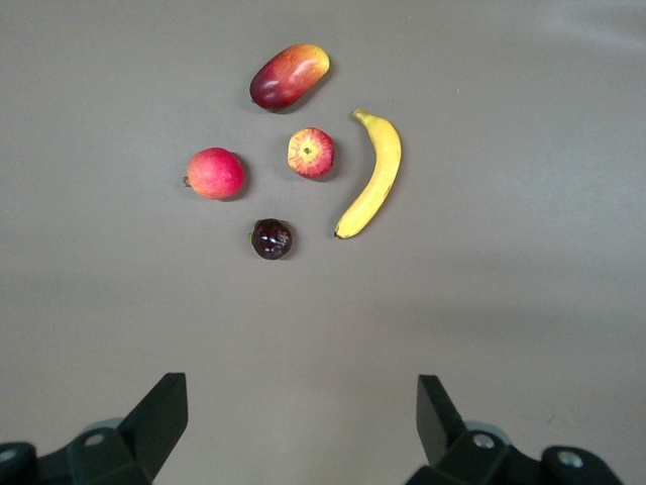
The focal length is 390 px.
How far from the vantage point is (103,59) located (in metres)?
0.608

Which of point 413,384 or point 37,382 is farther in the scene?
point 37,382

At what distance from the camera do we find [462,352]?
61.0cm

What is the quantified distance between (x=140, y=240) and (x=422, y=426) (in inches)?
23.65

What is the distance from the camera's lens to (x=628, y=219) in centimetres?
57.2

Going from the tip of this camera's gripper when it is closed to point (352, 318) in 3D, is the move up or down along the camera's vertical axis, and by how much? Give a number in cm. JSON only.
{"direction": "down", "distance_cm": 5.1}

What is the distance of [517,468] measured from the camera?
101mm

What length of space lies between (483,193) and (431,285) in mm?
159

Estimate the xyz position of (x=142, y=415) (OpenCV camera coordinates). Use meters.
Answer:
(-0.055, 0.051, 0.117)

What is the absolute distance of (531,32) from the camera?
0.558 m

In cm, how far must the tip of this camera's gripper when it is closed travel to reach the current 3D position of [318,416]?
52.2

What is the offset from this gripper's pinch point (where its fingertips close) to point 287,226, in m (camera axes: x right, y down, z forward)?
(-0.051, -0.094, 0.448)

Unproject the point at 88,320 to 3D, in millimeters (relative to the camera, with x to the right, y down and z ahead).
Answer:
(-401, 124, 654)

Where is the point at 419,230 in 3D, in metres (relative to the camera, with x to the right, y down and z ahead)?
(0.142, -0.024, 0.598)

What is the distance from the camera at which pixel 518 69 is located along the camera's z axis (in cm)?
56.4

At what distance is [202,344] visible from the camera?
2.108 ft

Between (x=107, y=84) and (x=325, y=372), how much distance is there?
57.3 cm

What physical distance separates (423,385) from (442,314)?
0.488m

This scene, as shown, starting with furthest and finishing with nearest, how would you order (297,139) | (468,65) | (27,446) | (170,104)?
(170,104) > (468,65) > (297,139) > (27,446)

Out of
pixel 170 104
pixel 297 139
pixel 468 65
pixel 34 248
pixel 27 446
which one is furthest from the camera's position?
pixel 34 248

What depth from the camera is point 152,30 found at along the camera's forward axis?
23.55 inches

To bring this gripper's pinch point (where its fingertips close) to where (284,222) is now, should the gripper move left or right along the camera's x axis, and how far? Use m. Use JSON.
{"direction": "left", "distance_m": 0.055}

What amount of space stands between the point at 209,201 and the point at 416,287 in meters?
0.351

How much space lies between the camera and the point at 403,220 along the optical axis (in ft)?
1.963

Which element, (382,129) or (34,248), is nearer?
(382,129)

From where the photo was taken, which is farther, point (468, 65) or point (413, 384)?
point (413, 384)

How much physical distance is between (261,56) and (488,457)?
61.5cm
